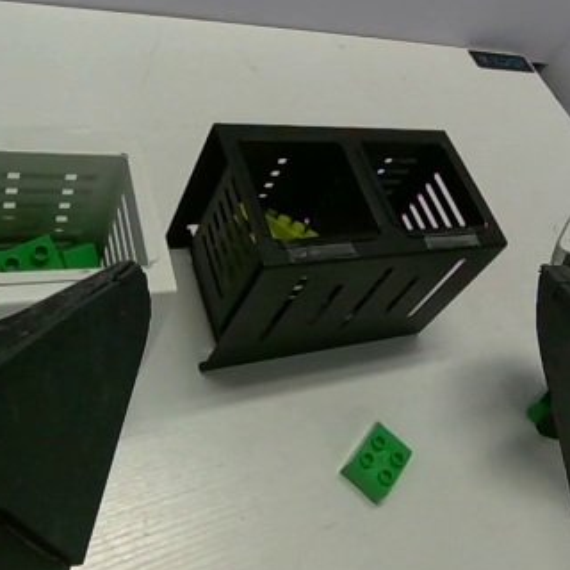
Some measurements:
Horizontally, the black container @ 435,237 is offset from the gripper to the right.
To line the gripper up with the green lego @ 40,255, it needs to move 17.7 cm to the left.
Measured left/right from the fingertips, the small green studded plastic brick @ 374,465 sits 1.2 cm to the right.
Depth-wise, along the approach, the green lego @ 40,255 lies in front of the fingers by 13.9 cm.
